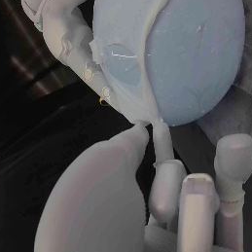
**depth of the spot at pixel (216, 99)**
About 11 centimetres.

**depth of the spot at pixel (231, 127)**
About 16 centimetres.

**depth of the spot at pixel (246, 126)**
About 13 centimetres.

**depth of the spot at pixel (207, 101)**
About 11 centimetres.

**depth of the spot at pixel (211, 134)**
About 21 centimetres.

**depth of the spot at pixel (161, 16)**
About 8 centimetres.

